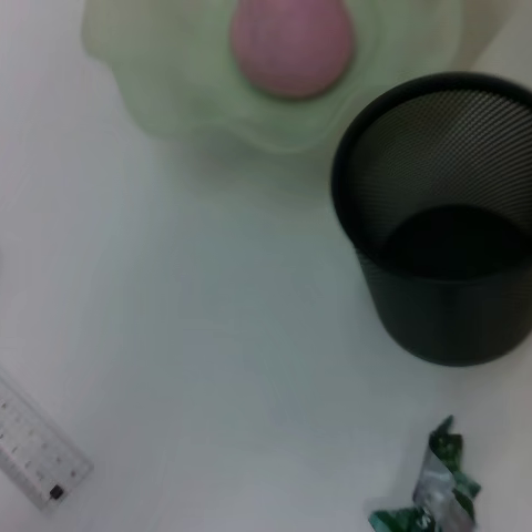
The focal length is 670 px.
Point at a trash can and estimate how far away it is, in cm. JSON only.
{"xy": [456, 171], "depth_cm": 29.4}
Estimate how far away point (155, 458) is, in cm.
30.9
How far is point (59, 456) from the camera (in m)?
0.317
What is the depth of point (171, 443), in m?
0.310
